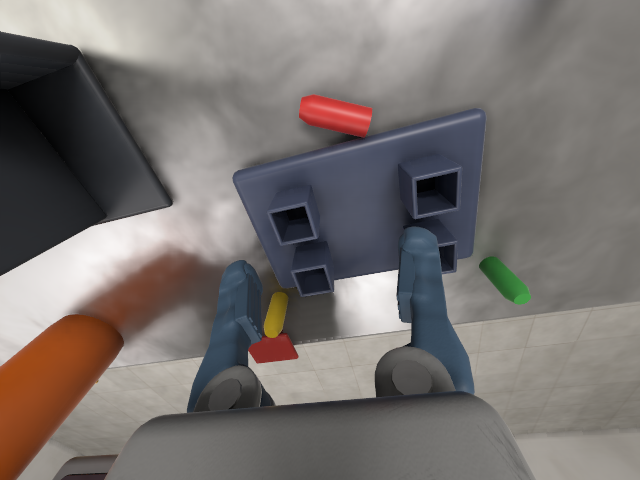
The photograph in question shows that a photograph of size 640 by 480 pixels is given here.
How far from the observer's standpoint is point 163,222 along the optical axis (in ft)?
0.69

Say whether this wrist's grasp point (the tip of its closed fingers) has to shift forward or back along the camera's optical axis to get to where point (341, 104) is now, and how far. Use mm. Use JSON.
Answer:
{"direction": "forward", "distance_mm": 23}

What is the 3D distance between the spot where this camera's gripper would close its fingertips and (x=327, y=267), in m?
0.05

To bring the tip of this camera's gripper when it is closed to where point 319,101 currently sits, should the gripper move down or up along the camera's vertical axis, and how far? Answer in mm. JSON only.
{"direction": "up", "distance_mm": 96}

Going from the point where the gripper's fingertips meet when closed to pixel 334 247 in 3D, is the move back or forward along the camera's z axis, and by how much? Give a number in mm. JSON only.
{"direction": "forward", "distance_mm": 79}

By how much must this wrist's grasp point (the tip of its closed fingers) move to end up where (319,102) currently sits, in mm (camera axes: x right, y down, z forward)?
(-3, -95, 22)

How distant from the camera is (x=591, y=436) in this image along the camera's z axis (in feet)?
7.11

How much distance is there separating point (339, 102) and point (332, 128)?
0.050ft

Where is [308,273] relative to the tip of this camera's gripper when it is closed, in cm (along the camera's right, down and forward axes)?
(-1.3, 1.9, 8.5)

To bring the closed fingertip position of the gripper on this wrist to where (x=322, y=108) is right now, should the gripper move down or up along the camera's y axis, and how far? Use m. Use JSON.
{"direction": "up", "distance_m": 0.092}

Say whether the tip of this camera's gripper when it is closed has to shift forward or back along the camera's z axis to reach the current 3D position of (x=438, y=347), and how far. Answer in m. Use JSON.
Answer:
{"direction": "back", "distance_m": 0.059}

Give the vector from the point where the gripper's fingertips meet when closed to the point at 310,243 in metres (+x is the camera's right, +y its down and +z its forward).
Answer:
(-0.011, -0.008, 0.078)

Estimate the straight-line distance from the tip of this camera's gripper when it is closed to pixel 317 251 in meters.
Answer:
0.07

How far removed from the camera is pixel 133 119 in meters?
0.17

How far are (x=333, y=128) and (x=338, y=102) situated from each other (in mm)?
15

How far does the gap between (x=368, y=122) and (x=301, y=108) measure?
43 mm

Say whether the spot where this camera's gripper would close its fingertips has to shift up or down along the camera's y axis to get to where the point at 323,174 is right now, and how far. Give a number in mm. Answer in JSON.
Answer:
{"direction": "up", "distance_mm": 58}

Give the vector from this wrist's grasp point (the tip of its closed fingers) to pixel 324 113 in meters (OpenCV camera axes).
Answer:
(0.000, -0.089, 0.023)

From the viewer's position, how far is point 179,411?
7.580ft

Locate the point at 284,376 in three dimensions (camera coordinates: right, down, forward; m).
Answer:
(-0.289, 1.109, 1.908)
